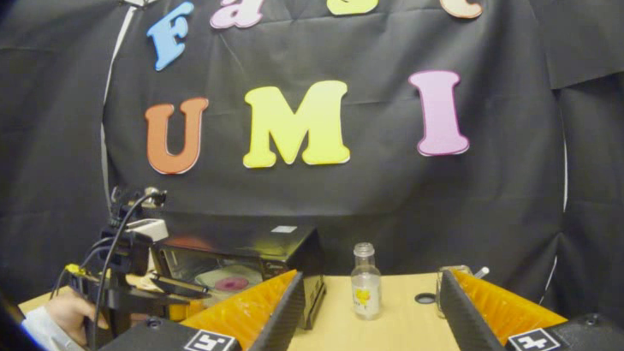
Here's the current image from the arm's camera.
The estimated depth of point (148, 147) from the camera is 1004mm.
Straight-line distance, point (416, 104) to the oven at (271, 246): 615mm.
The direct distance between point (357, 348) and point (148, 147) works out to 1082mm.
Of the oven at (271, 246) and point (357, 348), the one nearer the lens is point (357, 348).
